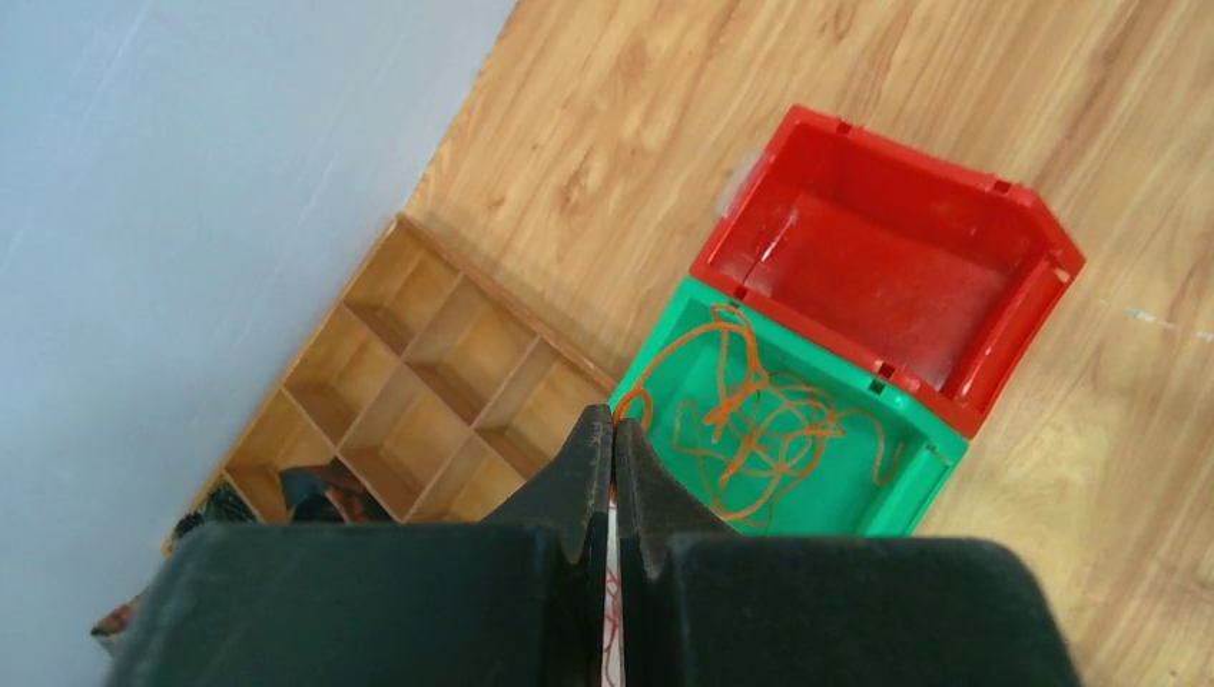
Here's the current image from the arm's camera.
what is distance of the wooden divided tray to the camera
[A] 349.8 centimeters
[B] 45.9 centimeters
[C] 177.7 centimeters
[D] 90.3 centimeters
B
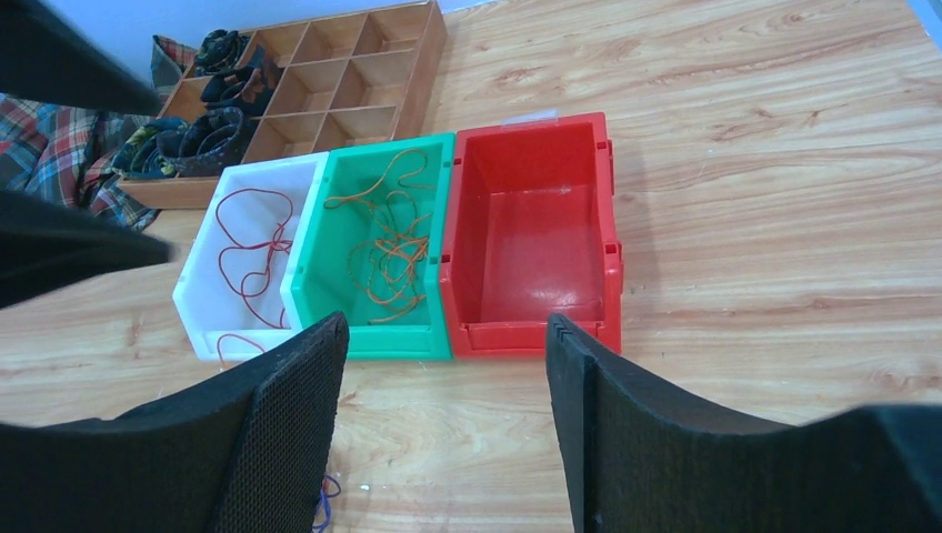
what is distance of the wooden divided tray to the camera
[A] 25.9 centimeters
[B] 54.6 centimeters
B
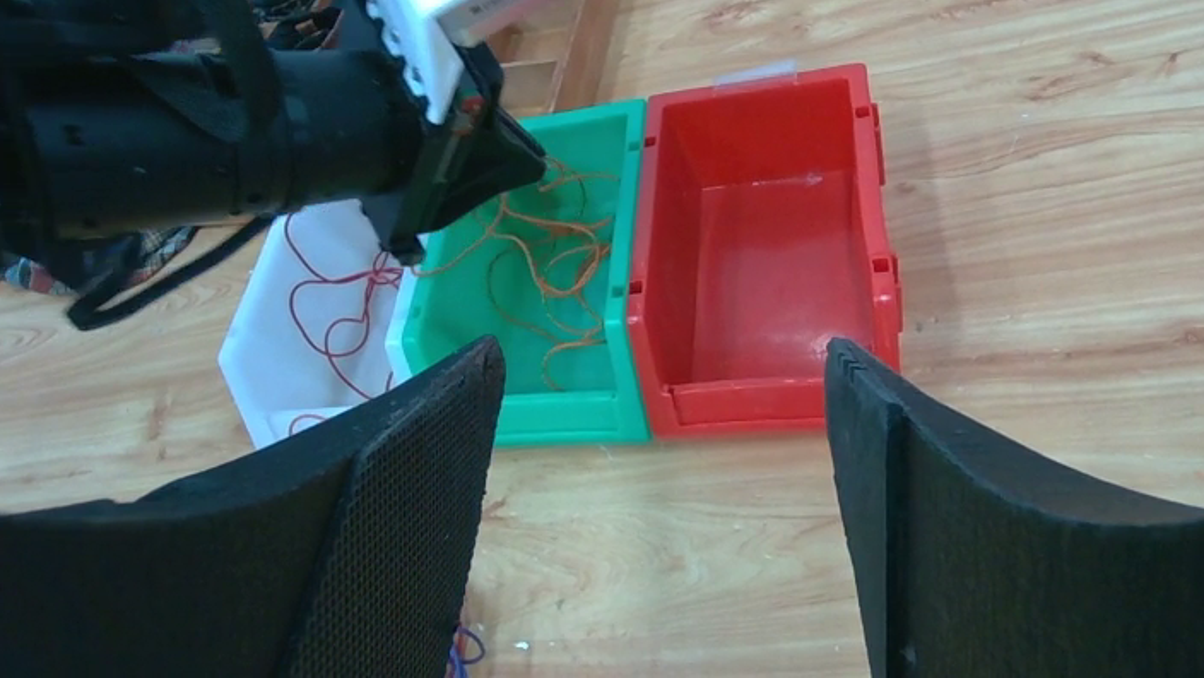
what is distance of the glossy red bin at <763, 262> to the camera
[A] 75.4 centimeters
[B] 42.6 centimeters
B
